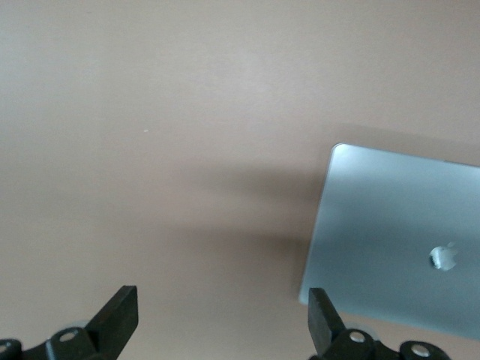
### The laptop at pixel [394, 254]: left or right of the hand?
right

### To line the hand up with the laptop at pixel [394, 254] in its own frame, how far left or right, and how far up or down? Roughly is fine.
19 cm right, 4 cm down

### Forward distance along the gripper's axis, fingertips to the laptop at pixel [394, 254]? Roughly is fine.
18 cm

